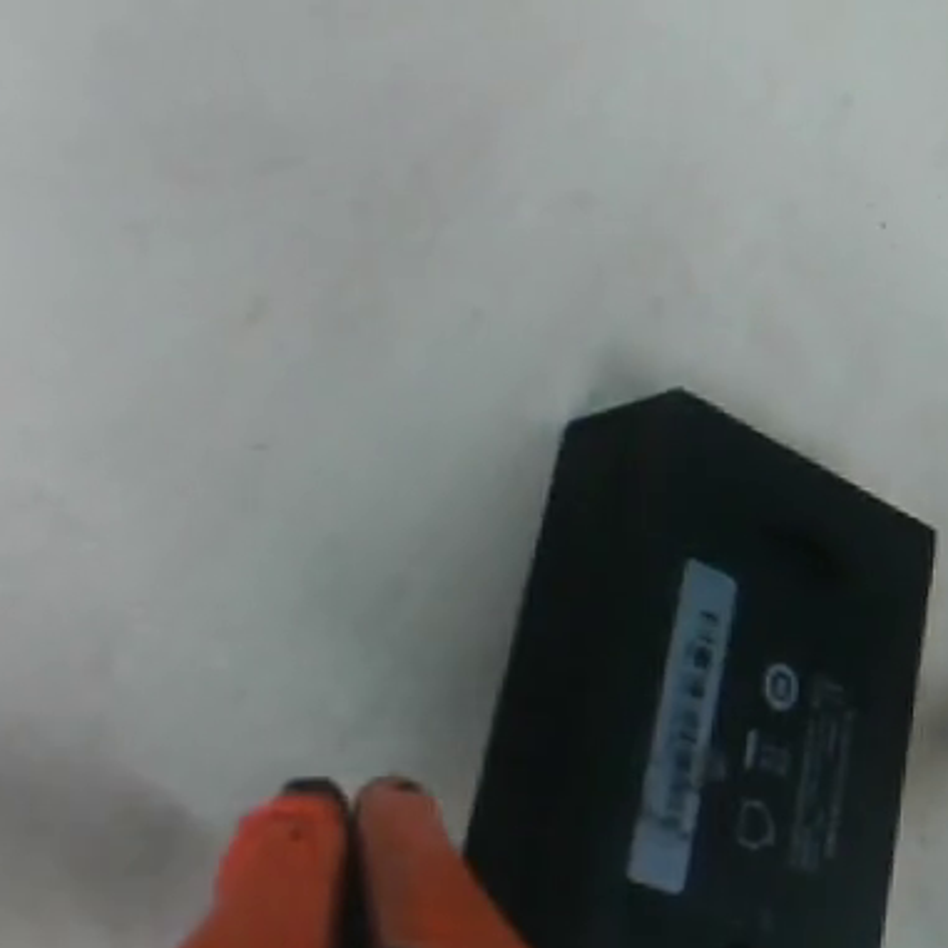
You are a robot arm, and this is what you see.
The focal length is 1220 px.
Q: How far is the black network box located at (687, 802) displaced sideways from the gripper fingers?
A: 37 mm right.
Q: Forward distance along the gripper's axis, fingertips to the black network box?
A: 18 mm.
